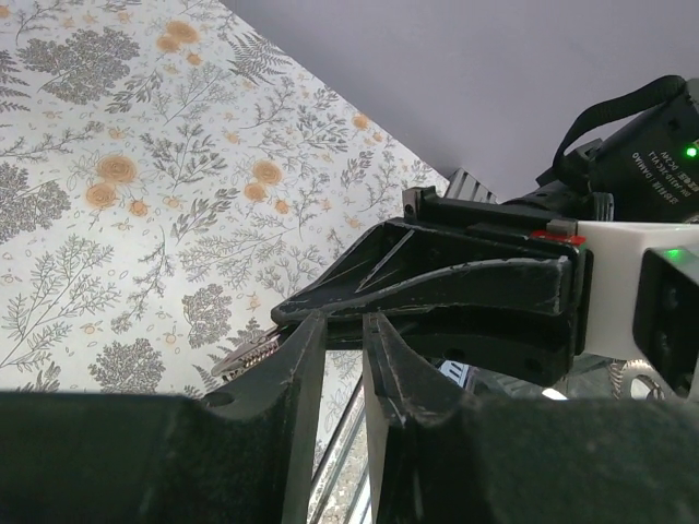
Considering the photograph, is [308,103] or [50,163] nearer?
[50,163]

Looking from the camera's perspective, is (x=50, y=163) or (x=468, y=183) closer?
(x=50, y=163)

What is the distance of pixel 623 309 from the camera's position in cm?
16.6

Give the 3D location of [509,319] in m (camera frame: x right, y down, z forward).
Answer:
(0.068, 0.022, 0.183)

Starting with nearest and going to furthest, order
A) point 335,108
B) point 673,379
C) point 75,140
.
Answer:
point 673,379 → point 75,140 → point 335,108

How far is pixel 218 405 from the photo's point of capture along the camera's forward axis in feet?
0.225

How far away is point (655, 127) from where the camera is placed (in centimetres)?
19.4

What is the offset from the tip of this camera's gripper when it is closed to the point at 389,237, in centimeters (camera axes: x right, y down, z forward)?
(2.3, -3.4, 6.9)

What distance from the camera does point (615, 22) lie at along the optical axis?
56.4 cm

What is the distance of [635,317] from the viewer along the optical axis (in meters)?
0.163

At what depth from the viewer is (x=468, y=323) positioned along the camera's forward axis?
0.185m

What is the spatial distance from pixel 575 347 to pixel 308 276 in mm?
386

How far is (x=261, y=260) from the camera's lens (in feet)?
1.682

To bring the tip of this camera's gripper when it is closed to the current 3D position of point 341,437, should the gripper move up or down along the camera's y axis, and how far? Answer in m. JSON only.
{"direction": "down", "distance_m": 0.165}

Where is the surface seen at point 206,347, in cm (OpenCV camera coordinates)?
(-15.0, 8.3, 43.7)

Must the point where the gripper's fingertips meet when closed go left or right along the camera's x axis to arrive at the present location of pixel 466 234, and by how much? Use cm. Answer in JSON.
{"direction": "right", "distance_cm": 5.4}

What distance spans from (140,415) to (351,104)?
0.811m

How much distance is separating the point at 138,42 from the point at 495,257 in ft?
2.029

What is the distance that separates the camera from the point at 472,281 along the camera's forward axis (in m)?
0.168

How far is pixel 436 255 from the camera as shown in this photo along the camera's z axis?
196 mm

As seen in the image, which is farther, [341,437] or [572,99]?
[572,99]

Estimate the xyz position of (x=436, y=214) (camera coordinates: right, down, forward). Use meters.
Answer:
(0.042, -0.027, 0.214)

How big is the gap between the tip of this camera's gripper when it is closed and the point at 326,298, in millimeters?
43

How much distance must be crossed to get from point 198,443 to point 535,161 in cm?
79.9

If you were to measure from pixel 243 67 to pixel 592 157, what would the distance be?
1.903ft

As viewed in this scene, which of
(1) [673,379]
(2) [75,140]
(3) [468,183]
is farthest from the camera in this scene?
(3) [468,183]

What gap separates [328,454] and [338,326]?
30.7cm
